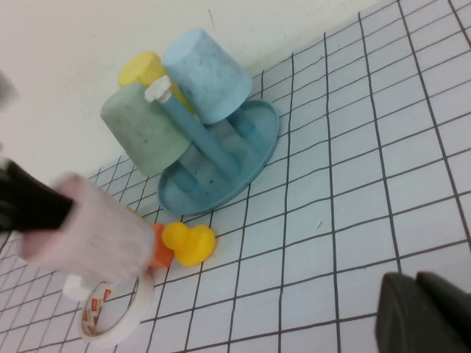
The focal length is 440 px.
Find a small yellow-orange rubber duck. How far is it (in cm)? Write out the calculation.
Pixel: (193, 244)
Opposite edges: (163, 242), (214, 247)
Span in pixels = √((214 - 163)² + (247 - 242)²) = 51 px
Physical span ≈ 4.5 cm
Distance from the camera = focal length × physical span / span in pixels = 440 × 4.5 / 51 = 38.8 cm
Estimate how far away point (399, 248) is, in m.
0.297
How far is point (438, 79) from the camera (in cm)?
37.2
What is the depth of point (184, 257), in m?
0.392
